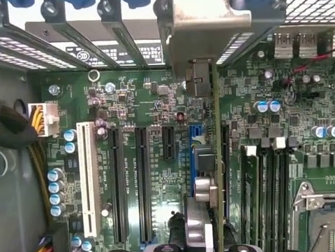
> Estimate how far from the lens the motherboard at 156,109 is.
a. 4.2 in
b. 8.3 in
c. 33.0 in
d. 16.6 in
b.
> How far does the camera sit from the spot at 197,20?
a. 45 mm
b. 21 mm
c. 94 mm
c.
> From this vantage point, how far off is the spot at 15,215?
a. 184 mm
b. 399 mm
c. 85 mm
a.
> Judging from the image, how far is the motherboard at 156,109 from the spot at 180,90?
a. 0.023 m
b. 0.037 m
a.
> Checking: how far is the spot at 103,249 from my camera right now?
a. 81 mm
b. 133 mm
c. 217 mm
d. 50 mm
c.
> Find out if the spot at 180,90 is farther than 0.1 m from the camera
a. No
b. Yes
b.
